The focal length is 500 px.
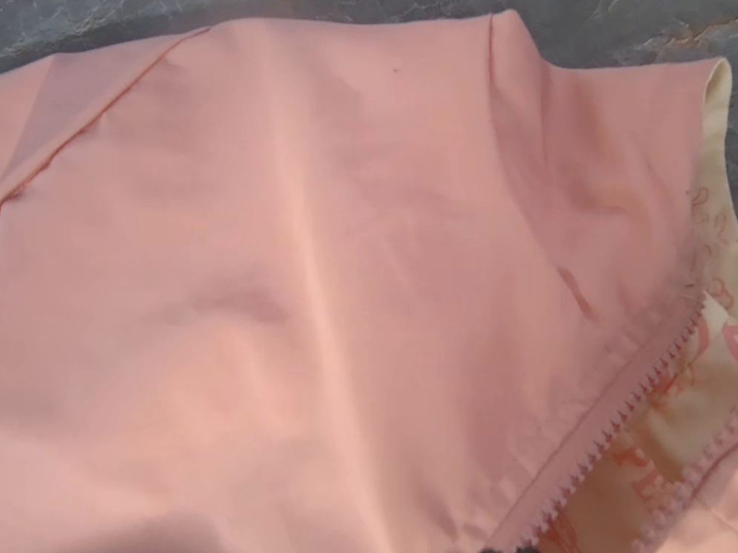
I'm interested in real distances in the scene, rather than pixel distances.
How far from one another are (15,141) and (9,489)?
0.115 metres

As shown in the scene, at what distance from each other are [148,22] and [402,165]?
0.610 feet

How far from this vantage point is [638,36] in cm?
17.0

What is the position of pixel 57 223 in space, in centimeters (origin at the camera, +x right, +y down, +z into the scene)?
(-9.4, -1.5, 19.2)

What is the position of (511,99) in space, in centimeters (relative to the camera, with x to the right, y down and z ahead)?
(4.5, -5.1, 15.0)

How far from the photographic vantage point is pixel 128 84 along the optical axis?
0.210 m

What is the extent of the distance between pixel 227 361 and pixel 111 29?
0.205 metres

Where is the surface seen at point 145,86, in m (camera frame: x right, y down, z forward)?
(-0.074, -0.063, 0.208)

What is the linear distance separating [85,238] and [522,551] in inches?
6.34

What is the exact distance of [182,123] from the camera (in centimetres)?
19.0

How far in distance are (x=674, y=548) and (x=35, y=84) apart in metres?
0.272

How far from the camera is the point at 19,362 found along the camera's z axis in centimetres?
18.3

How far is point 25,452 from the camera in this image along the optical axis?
179mm

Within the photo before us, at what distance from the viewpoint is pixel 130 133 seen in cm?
19.7

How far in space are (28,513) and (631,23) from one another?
0.819ft

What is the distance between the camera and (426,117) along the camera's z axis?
0.507 ft

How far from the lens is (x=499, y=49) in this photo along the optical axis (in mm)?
156

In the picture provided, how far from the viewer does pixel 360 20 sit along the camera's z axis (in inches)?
8.82
